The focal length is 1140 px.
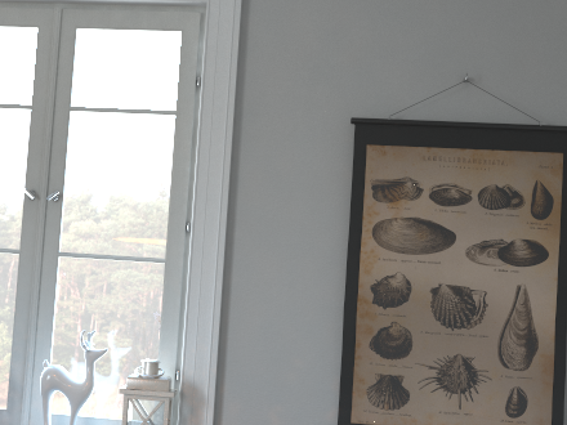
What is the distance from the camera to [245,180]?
4.18m

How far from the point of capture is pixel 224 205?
13.6 feet

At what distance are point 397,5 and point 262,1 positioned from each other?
492mm

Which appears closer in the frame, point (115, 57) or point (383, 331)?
point (383, 331)

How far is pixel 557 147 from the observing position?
4.07 meters

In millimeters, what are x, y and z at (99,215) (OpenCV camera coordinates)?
(-691, 12, 4260)

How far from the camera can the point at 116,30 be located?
14.2 ft

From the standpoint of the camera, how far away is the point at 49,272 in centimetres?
425

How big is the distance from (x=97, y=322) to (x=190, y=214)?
533mm

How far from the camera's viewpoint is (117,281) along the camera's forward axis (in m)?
4.23

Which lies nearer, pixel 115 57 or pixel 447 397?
pixel 447 397

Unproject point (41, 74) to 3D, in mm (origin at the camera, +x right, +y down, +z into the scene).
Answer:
(-927, -532, 4327)

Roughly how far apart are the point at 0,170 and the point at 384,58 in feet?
4.93

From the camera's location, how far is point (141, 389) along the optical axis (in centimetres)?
394

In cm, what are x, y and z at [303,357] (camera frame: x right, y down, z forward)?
(7, 52, 410)

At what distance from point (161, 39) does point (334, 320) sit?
4.06ft

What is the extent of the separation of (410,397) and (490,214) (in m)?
0.70

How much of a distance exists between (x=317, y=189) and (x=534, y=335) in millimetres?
902

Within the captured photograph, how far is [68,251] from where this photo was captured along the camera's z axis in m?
4.25

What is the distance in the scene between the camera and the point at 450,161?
409cm
